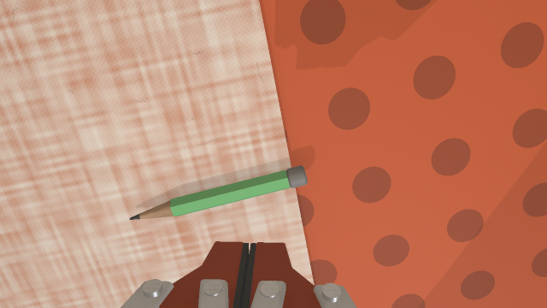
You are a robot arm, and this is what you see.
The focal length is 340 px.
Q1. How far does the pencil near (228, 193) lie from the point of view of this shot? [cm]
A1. 16.1 centimeters

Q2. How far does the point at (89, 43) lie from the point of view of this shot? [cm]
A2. 14.7 centimeters

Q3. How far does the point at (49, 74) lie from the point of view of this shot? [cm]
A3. 15.0 centimeters

